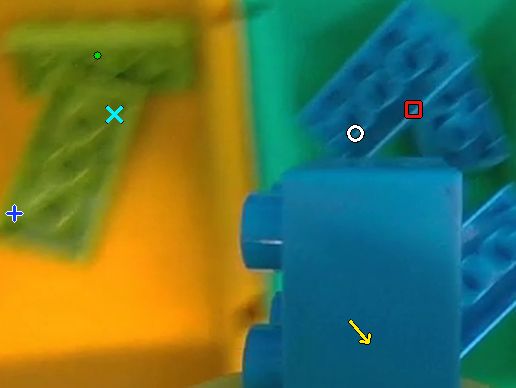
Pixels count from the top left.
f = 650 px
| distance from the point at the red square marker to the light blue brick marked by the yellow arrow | 176 mm |
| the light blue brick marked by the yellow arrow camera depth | 69 mm |
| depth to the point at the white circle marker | 243 mm |
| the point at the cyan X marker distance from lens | 243 mm |
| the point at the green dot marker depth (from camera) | 244 mm |
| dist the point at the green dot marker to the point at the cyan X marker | 22 mm |
